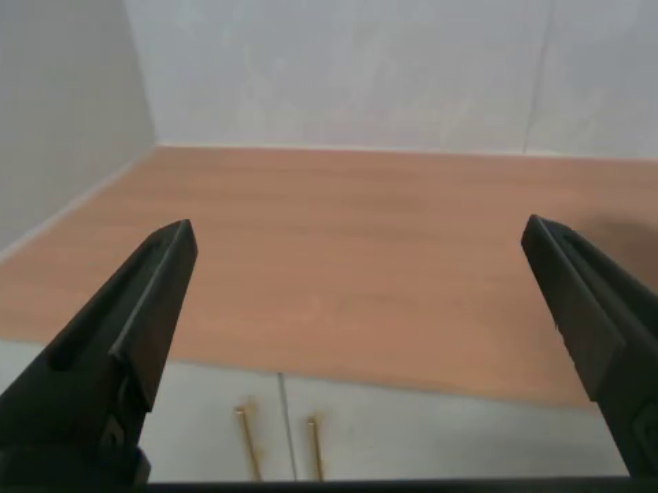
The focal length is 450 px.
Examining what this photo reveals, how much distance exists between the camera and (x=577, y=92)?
32.05 inches

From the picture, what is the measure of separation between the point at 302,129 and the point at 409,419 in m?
0.652

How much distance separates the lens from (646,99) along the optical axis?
802 millimetres

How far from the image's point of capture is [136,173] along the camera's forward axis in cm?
87.0

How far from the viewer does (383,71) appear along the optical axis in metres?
0.848

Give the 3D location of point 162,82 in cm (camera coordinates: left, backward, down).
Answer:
(34.8, -92.6, -34.2)

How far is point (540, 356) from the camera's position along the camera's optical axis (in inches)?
16.82

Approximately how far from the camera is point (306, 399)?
0.475m

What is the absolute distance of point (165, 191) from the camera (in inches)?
31.00

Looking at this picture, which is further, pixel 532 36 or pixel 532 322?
pixel 532 36

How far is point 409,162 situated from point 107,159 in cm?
57.8

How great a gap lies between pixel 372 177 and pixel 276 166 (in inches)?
7.64

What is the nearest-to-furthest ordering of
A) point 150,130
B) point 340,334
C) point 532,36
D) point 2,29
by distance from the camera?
1. point 340,334
2. point 2,29
3. point 532,36
4. point 150,130

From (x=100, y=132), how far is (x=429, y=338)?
0.716 metres

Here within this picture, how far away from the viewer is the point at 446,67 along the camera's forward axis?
32.54 inches

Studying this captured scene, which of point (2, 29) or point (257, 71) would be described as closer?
point (2, 29)

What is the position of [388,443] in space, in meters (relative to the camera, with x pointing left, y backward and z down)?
(-0.067, -0.500, 0.224)

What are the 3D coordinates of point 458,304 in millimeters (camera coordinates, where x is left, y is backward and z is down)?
(-145, -498, 65)

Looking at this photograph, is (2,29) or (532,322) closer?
(532,322)

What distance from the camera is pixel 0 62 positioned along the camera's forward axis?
62.2cm

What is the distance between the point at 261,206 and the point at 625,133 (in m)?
0.702

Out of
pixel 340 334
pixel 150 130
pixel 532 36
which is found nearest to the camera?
pixel 340 334

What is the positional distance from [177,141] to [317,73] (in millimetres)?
357
